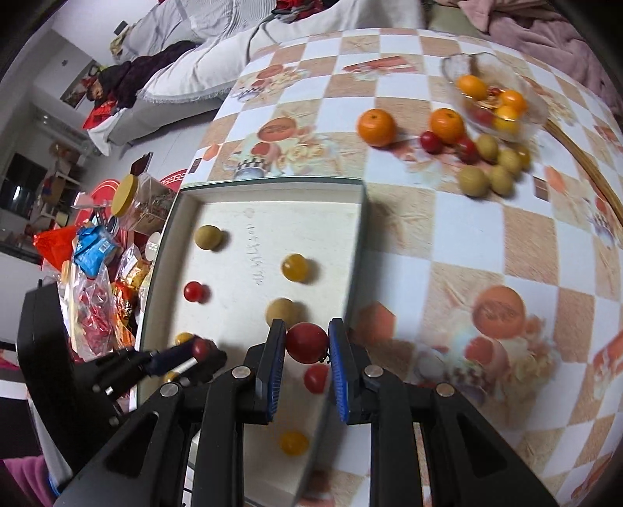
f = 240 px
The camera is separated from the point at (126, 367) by 135mm.
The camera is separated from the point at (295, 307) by 180mm.
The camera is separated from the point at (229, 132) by 293mm.
